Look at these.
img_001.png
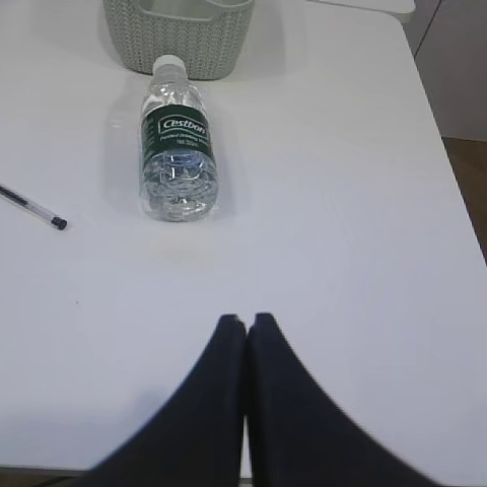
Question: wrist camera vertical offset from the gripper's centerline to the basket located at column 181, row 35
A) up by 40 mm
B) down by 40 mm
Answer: A

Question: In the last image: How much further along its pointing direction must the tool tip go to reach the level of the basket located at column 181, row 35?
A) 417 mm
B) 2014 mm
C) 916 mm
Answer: A

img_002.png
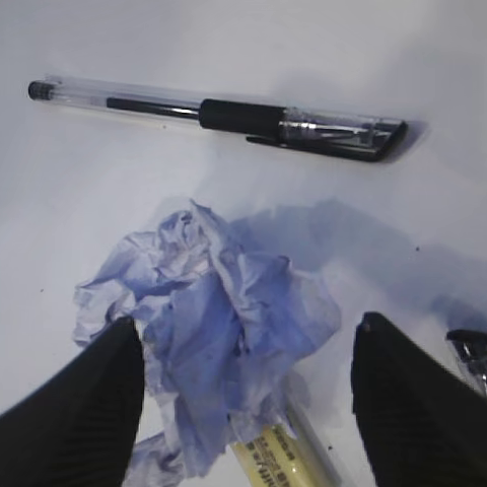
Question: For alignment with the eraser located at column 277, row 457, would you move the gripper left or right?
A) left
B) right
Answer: B

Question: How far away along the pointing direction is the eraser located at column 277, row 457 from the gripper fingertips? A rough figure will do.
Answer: 15 mm

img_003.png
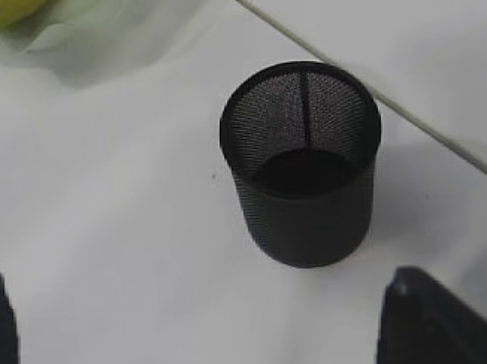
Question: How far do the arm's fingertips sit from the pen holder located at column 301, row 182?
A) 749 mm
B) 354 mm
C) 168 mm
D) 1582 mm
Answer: B

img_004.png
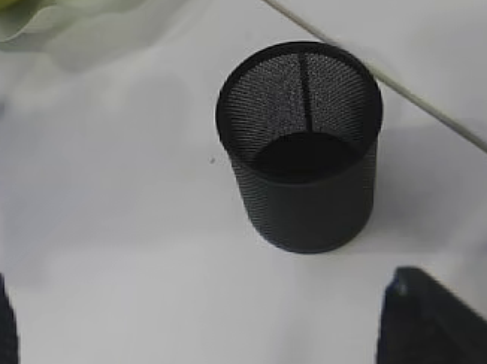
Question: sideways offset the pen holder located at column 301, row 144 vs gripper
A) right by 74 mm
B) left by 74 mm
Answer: A

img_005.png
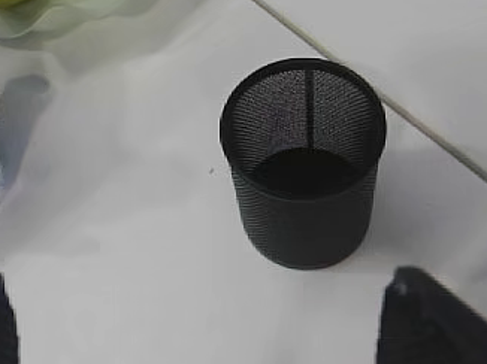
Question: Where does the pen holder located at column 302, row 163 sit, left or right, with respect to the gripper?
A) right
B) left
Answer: A

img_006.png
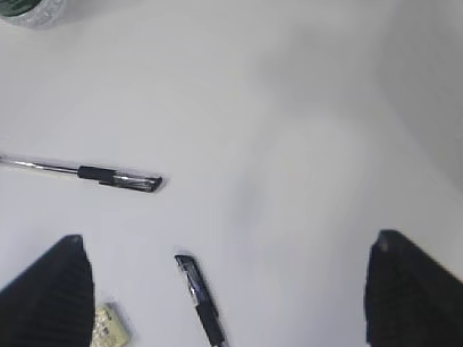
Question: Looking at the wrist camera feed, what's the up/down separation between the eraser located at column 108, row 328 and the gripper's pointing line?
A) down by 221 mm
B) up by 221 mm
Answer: A

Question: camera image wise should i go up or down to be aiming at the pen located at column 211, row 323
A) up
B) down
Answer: B

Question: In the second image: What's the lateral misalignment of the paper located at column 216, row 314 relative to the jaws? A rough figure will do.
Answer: left by 7 mm

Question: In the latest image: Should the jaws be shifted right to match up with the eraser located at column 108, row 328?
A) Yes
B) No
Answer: B

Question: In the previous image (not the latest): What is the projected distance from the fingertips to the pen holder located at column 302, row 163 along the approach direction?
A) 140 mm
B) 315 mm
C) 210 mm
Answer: B

